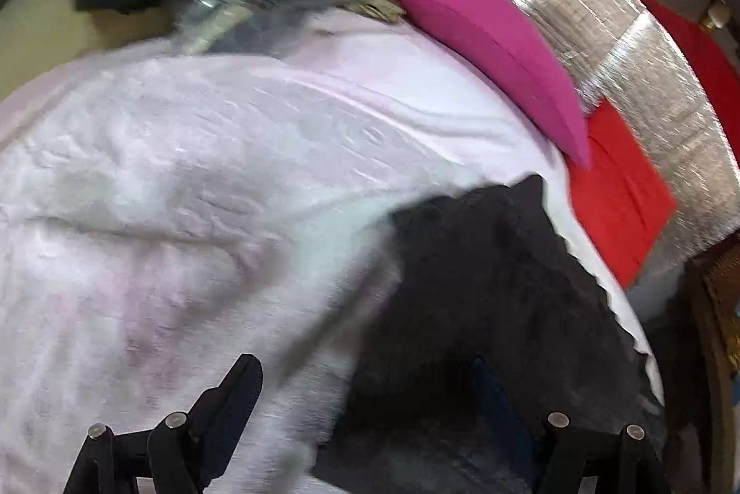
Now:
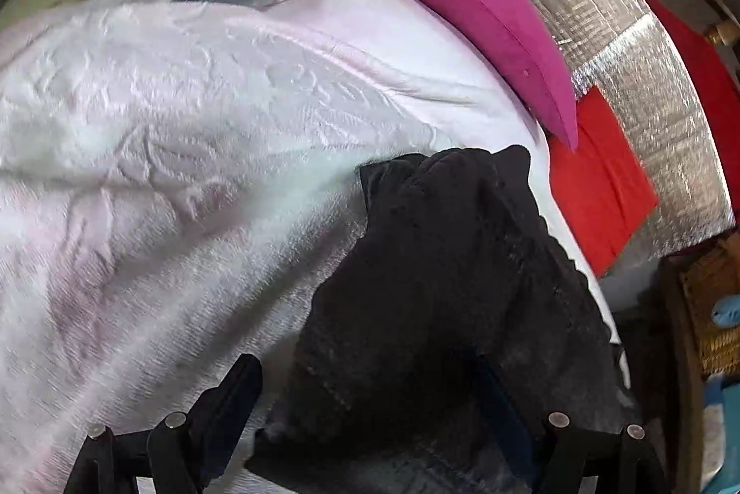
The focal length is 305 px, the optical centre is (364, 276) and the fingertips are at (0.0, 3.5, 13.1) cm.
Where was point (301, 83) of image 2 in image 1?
[331, 133]
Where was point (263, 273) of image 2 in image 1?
[316, 314]
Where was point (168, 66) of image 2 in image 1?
[207, 123]
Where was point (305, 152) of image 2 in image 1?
[341, 202]
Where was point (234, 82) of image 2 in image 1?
[270, 137]
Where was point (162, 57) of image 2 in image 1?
[199, 114]
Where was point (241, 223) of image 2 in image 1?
[292, 271]
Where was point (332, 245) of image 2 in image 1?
[371, 286]
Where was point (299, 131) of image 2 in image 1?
[334, 181]
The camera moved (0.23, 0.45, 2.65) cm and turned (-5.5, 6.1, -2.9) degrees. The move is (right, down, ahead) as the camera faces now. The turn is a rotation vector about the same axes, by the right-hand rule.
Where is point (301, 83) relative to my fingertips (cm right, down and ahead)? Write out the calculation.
Match in image 1: (331, 133)
Lens distortion: too large to triangulate
Estimated depth ≈ 21.9 cm
Right of the camera ≈ -5.4 cm
Down from the camera ≈ -16.5 cm
Offset = (right, down, depth) - fingertips = (-5.4, -16.5, 21.9) - (0.0, 3.5, 13.1) = (-5.4, -20.0, 8.8) cm
Is that point where the fingertips would close? no
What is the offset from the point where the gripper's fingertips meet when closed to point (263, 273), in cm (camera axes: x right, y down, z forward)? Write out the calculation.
Match in image 1: (316, 314)
Lens distortion: too large to triangulate
Estimated depth ≈ 13.8 cm
Right of the camera ≈ -4.8 cm
Down from the camera ≈ -0.1 cm
Offset = (right, down, depth) - fingertips = (-4.8, -0.1, 13.8) - (0.0, 3.5, 13.1) = (-4.8, -3.6, 0.7) cm
Is that point where the fingertips would close? no
